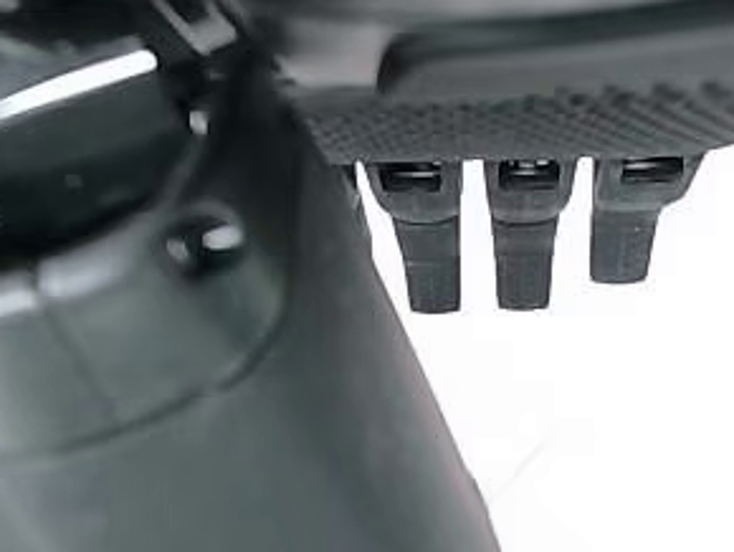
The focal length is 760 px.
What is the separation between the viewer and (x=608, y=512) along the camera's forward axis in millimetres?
551

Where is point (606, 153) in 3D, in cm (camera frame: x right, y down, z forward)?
(2.8, -1.4, 9.0)

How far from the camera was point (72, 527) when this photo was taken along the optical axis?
5.4 cm

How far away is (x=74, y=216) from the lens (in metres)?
0.05

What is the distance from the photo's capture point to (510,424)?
0.62 meters

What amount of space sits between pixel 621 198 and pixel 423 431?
86mm

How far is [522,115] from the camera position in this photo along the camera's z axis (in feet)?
0.26

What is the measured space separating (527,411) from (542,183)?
0.51 metres

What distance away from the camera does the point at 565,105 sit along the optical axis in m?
0.08

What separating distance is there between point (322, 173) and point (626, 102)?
0.108 ft

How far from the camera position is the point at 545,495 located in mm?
584

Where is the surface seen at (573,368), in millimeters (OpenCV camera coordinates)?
(166, 73, 599)

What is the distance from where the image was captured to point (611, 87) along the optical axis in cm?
6.7

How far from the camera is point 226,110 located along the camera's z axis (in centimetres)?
5.5

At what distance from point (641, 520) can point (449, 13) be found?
1.822 feet

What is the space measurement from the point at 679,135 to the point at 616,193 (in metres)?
0.05

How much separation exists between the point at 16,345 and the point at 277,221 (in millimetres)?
18

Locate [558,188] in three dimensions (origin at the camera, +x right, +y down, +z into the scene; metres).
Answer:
(0.034, -0.016, 0.137)
